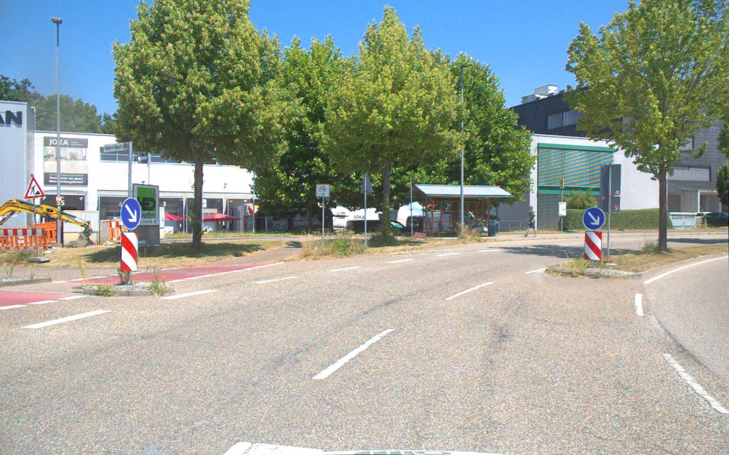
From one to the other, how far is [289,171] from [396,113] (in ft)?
39.3

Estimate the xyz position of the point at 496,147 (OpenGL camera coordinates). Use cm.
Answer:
(767, 441, -3724)

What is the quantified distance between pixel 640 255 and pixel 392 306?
14578 millimetres

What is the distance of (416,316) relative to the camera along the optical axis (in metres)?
9.73

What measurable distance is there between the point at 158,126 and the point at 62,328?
13.6 metres

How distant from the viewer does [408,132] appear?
2352cm

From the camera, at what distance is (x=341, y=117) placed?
2386cm

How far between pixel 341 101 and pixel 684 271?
13.6 metres

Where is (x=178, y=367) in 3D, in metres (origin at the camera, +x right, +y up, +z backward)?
(-1.93, -1.38, -6.17)

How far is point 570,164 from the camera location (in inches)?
1868

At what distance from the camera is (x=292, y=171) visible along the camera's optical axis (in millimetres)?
35737

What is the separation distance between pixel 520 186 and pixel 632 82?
17.4 m

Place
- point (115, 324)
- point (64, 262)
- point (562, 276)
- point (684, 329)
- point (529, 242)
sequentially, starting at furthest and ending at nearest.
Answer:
point (529, 242)
point (64, 262)
point (562, 276)
point (684, 329)
point (115, 324)

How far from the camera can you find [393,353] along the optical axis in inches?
277

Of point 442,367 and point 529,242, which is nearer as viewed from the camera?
point 442,367

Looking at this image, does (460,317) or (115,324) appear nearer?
(115,324)

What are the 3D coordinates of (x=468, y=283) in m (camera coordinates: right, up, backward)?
(2.26, -1.32, -14.13)

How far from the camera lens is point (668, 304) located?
456 inches

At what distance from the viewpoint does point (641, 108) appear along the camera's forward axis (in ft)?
69.6

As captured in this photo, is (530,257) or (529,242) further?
(529,242)

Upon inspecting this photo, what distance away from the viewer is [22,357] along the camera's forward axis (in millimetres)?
6494

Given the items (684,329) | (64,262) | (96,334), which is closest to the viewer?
(96,334)

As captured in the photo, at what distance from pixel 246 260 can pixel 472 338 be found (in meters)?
14.6
